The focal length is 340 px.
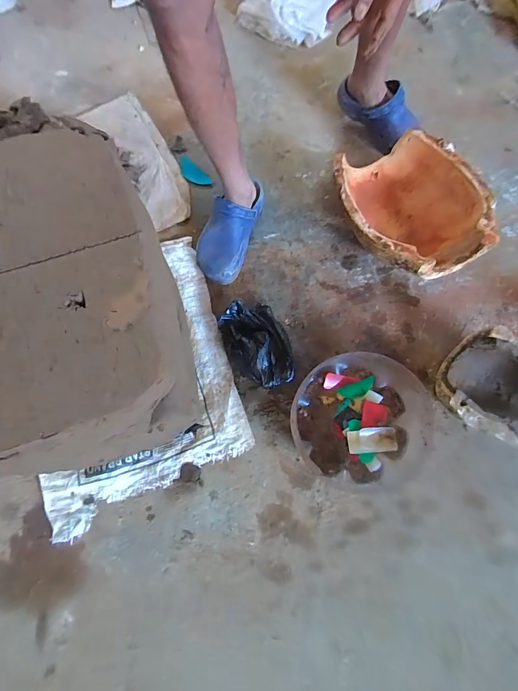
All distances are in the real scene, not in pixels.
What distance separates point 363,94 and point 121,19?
2.660ft

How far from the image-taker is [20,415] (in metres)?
0.36

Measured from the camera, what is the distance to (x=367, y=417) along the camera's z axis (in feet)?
2.23

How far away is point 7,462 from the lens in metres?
0.40

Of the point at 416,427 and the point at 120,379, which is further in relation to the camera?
the point at 416,427

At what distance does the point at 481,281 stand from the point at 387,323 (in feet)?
0.82

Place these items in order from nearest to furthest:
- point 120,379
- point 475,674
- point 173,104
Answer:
point 120,379, point 475,674, point 173,104

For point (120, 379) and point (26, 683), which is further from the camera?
point (26, 683)

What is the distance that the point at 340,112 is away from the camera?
888 mm

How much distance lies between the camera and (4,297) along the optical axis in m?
0.39

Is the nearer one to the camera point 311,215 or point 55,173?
point 55,173

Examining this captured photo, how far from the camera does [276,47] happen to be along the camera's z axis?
0.99 m

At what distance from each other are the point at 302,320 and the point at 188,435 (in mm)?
350

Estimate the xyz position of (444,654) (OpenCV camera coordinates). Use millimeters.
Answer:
(321, 535, 584)

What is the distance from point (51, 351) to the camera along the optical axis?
0.38 meters

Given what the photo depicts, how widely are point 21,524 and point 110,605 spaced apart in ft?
0.77

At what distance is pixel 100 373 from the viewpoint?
1.235ft

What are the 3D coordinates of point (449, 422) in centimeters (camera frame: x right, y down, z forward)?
(39.3, 15.9, 69.8)

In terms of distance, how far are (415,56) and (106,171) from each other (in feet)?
3.67

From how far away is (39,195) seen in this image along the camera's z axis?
0.43 m

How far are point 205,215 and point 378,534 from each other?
80.5cm

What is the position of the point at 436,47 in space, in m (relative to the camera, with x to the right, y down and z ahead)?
(0.540, -0.904, 1.025)

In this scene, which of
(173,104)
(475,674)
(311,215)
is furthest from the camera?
(173,104)
